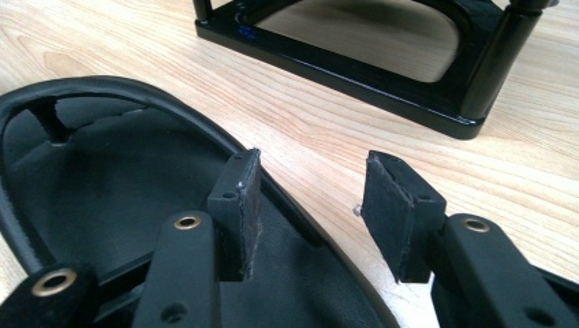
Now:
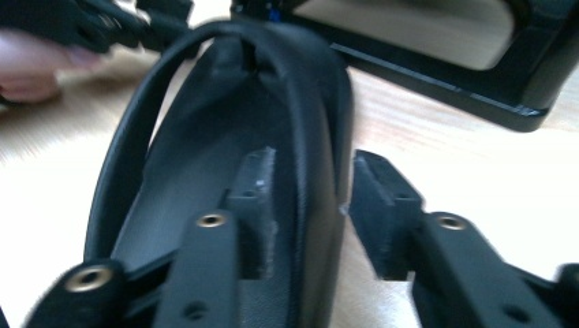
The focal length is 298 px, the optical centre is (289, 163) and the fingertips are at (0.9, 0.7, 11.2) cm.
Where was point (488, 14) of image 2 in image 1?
[437, 30]
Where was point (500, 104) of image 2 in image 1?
[444, 114]
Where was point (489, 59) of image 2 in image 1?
[436, 72]
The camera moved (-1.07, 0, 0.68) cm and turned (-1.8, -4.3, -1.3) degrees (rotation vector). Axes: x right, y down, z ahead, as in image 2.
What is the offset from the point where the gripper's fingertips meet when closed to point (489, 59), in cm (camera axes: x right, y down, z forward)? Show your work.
Same point in image 1: (436, 72)
Lens distortion: small
With the camera's turn undone = (436, 72) rotated by (1.8, 4.3, 1.3) degrees = (469, 61)
Shift in x = 469 - 489 = -20 px
Pixels from centre = 469 - 289 = 180 px
Depth = (focal length * move right - pixels from centre * move ahead) / shift = (298 * (-1.07) - 180 * 0.68) / (-20) = (-318.86 - 122.4) / (-20) = -441.26 / (-20) = 22.1 cm
Right of the camera: about 15.0 cm
Down from the camera: about -7.8 cm
Offset = (right, down, depth) - fingertips = (15.0, -7.8, 22.1) - (0.9, 0.7, 11.2) = (14.1, -8.5, 10.9) cm
If I closed now, would that point be between the fingertips? no
